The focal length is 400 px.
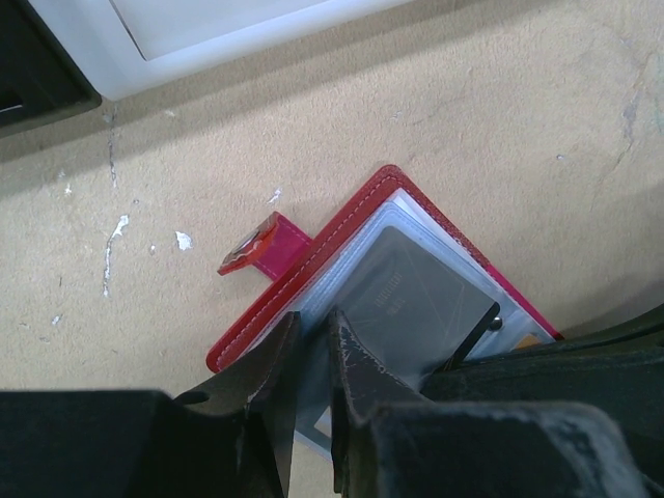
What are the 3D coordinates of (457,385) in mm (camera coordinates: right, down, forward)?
(43, 48, 145)

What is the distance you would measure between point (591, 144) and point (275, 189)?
13.2cm

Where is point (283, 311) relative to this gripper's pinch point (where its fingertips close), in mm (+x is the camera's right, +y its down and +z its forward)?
(-12, -3, 3)

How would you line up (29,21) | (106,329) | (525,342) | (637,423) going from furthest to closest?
(525,342), (106,329), (637,423), (29,21)

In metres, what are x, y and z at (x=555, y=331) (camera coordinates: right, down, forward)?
(0.096, 0.035, 0.176)

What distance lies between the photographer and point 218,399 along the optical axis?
7.1cm

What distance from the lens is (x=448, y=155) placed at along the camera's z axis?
0.16m

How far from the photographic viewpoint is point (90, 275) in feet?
0.47

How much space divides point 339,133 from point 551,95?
88 mm

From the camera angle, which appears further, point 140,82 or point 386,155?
point 386,155

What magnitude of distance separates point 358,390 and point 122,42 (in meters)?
0.10

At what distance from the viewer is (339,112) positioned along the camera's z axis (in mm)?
148

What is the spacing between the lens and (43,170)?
13.5cm

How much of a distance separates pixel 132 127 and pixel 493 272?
14.6cm

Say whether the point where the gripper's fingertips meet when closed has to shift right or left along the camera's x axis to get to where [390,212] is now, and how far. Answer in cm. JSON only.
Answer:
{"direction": "right", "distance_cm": 2.8}

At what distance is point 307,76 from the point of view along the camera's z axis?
14.4cm

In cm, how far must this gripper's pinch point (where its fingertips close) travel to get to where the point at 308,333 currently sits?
0.7

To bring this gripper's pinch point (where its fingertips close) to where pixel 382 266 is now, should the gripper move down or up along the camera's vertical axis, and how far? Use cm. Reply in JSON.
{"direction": "up", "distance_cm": 2.0}

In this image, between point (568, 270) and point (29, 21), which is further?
point (568, 270)

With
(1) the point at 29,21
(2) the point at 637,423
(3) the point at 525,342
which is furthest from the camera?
(3) the point at 525,342

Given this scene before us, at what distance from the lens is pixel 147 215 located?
143mm

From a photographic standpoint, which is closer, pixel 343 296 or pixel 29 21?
pixel 29 21

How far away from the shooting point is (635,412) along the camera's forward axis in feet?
0.39

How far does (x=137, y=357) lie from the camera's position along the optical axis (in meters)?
0.15

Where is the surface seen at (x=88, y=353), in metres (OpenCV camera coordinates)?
(-0.091, 0.037, 0.147)

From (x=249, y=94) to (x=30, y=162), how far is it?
0.08m

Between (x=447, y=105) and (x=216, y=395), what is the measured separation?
0.434ft
